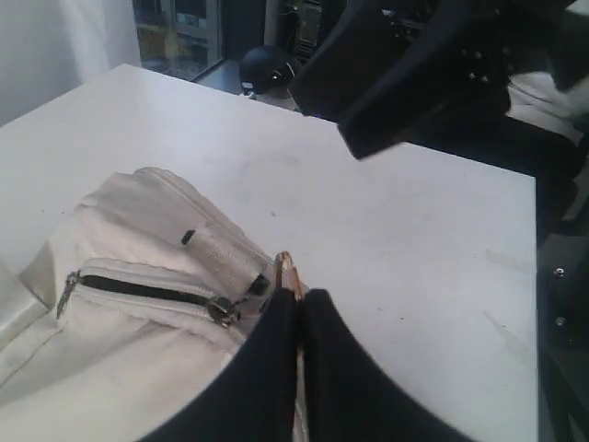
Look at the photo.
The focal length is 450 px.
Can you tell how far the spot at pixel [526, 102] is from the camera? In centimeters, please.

95.9 cm

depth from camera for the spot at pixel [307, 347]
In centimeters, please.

9.2 cm

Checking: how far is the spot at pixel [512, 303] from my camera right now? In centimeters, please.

49.3 cm

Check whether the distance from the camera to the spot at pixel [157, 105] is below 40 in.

yes

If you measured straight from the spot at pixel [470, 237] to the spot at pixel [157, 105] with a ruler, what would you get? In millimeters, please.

528 mm

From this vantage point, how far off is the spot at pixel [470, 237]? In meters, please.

0.573 m

